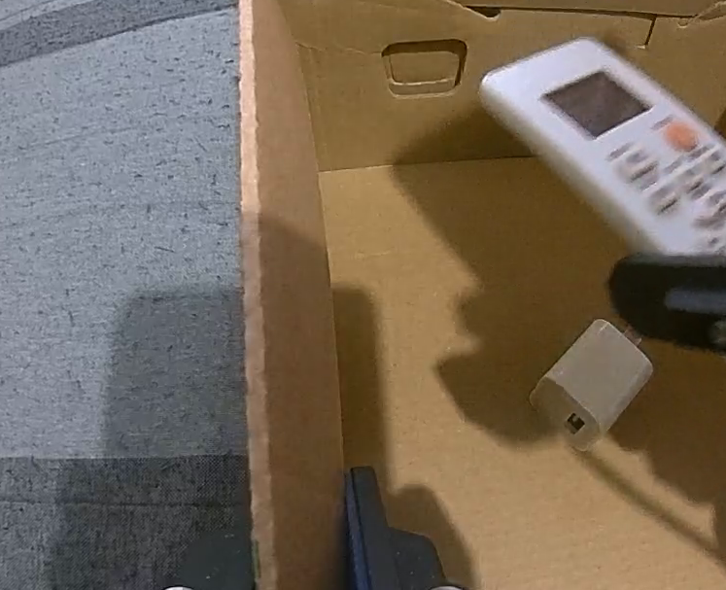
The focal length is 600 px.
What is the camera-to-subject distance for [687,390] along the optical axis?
19.5 centimetres

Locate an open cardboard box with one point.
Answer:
(286, 263)

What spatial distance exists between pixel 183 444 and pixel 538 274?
142mm

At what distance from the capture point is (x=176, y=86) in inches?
10.82

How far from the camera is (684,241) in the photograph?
118mm

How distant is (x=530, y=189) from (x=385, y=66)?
8.0 centimetres

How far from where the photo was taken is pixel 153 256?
226 mm

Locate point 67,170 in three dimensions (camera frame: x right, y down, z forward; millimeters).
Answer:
(-135, -60, 250)

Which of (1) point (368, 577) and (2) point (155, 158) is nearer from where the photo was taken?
(1) point (368, 577)

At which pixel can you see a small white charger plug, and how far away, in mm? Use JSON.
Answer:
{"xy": [593, 384], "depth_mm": 169}

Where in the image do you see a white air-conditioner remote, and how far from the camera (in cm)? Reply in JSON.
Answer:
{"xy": [635, 136], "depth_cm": 13.5}

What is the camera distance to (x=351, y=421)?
192 millimetres

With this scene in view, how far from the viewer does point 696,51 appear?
0.203 meters

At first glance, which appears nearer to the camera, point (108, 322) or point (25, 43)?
point (108, 322)

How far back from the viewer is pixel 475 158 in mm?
246

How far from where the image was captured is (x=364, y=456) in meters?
0.187

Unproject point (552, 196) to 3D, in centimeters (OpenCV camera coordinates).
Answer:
(7.8, -4.1, 23.7)

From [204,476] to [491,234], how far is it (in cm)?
13.8

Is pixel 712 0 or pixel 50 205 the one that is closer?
pixel 712 0

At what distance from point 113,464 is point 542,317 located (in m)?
0.160
